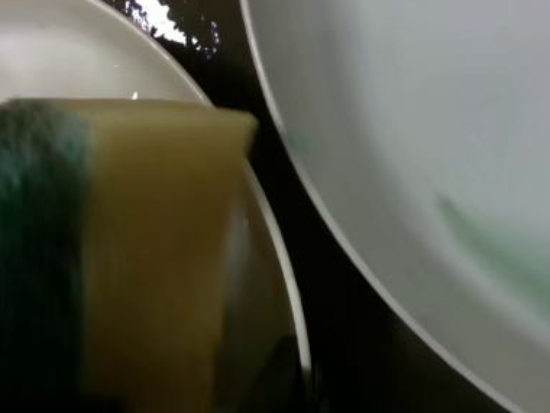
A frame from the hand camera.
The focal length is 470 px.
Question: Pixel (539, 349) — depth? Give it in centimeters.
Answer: Roughly 8.0cm.

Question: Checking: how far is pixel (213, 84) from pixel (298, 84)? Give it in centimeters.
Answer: Roughly 3.0cm.

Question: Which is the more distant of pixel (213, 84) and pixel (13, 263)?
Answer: Pixel (213, 84).

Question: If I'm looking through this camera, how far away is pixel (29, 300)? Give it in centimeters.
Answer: Roughly 6.9cm.

